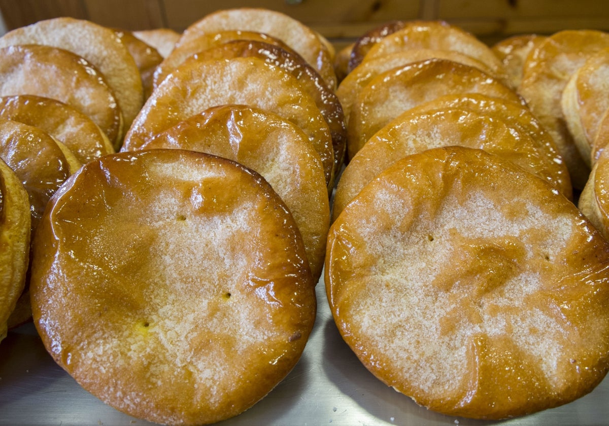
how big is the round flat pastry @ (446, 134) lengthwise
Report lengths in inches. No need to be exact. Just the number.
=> 4
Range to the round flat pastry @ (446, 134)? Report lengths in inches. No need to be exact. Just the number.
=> 13
